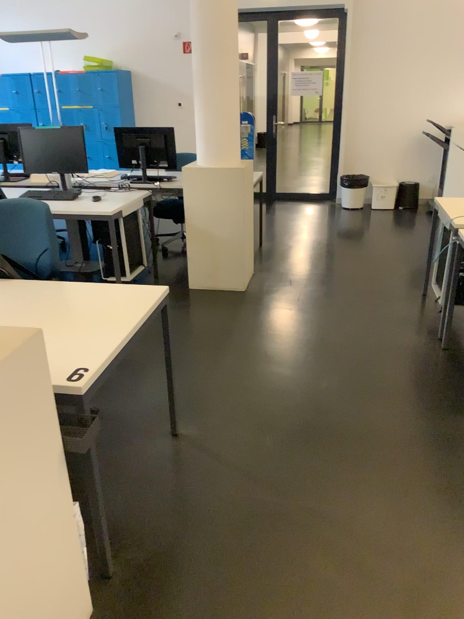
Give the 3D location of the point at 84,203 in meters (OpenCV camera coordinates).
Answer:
(-1.08, -0.73, 3.80)

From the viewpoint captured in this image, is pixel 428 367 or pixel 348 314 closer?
pixel 428 367

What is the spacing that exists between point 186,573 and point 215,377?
1270 mm

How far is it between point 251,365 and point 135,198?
1.78 meters

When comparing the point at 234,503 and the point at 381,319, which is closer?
the point at 234,503

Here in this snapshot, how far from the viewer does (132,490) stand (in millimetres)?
2037

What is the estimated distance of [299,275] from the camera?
4.37 m

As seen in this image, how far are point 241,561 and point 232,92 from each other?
3.13m

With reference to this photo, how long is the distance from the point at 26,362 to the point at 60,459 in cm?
30

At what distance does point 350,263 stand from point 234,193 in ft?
4.55

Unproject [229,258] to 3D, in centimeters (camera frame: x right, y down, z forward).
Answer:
(-1, -34, 401)

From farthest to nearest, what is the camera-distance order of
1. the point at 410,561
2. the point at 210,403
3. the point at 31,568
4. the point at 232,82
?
the point at 232,82 → the point at 210,403 → the point at 410,561 → the point at 31,568

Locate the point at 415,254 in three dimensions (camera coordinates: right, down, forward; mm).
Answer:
(1735, -458, 4852)

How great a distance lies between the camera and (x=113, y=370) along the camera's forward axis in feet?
9.48

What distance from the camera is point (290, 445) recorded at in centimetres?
230

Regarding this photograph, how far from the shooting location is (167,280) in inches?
171

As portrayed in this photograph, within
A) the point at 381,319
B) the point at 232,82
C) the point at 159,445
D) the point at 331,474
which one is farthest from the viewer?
the point at 232,82

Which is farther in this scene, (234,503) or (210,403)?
(210,403)

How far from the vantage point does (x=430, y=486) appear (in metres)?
2.03

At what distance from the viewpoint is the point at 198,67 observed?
11.7 ft

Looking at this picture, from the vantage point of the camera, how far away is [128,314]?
1.86 meters

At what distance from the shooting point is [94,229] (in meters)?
4.48

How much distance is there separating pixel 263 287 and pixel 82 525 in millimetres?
2619
